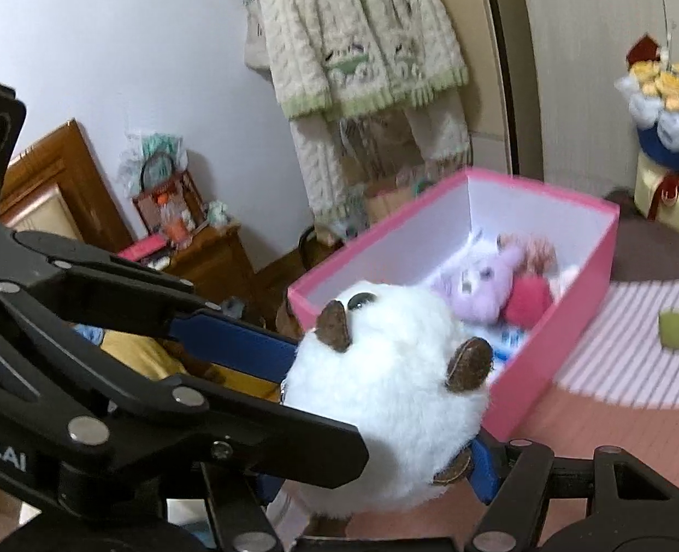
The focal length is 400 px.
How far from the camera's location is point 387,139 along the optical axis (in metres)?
1.52

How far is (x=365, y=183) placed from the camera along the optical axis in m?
1.57

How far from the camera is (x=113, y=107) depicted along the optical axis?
1193 mm

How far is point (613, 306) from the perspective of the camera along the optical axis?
38.1 cm

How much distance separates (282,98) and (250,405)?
1.00m

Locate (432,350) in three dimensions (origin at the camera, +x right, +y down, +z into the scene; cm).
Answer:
(2.5, 2.0, 10.7)

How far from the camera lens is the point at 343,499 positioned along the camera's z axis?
0.10 meters

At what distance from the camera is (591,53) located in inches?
28.73

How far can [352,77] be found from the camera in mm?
967

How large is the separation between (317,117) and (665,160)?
82.8 cm

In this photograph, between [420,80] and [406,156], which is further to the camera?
[406,156]

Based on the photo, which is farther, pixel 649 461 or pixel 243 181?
pixel 243 181

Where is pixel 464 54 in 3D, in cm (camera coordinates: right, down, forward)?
(36.6, -70.8, 109.9)

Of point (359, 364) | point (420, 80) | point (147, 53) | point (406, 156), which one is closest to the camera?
point (359, 364)

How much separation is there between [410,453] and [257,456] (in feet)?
0.14

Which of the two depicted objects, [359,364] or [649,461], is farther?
[649,461]

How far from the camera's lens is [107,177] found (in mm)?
1279

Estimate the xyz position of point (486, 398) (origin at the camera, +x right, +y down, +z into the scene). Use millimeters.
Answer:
(44, 36, 111)

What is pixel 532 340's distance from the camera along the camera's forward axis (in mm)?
254

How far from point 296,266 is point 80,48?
1345mm

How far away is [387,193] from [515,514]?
1.25 meters

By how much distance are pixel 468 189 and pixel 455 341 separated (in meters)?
0.43

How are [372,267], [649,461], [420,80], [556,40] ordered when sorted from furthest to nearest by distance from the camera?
[420,80]
[556,40]
[372,267]
[649,461]
